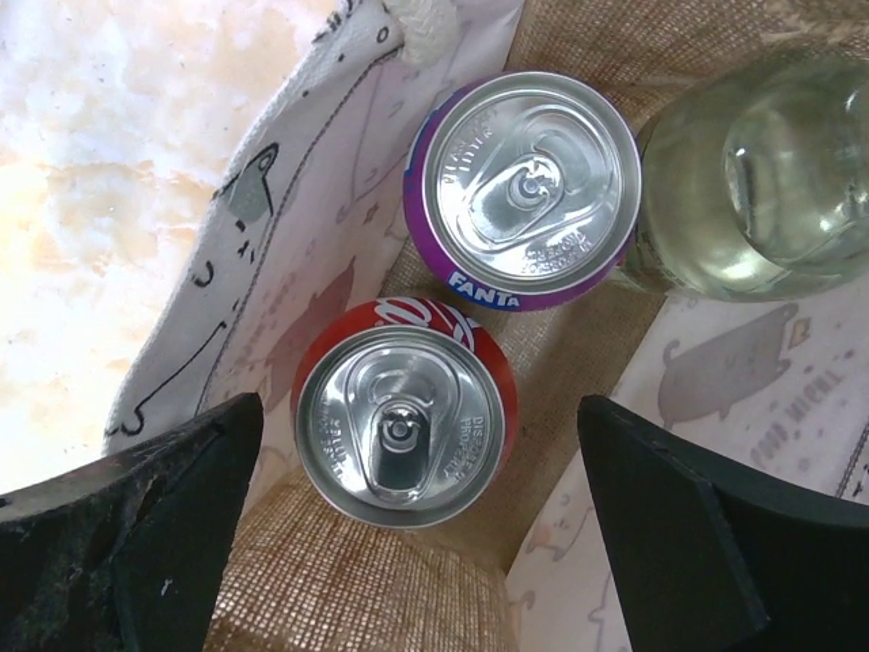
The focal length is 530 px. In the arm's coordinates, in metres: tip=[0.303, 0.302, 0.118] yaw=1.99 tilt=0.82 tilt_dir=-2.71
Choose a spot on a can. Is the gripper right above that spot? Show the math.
Can: at (405, 404)
Where the gripper would land: (420, 402)
Gap right in the picture: about -0.003 m
Gap up in the picture: about 0.003 m
Picture right, in the arm's axes = (cos(yaw), sin(yaw)) = (cos(1.99), sin(1.99)) = (-0.407, 0.913)
Picture up, in the arm's axes = (-sin(yaw), cos(yaw)) = (-0.913, -0.407)
Move = gap right * picture right + gap up * picture up = -0.003 * (-0.407, 0.913) + 0.003 * (-0.913, -0.407) = (-0.002, -0.004) m
Goal = tip + move = (0.303, 0.302) + (-0.002, -0.004) = (0.301, 0.298) m
Distance to move = sqrt((-0.002)^2 + (-0.004)^2) = 0.004 m
Lined up (within 0.02 m)? 0.004 < 0.02, so yes
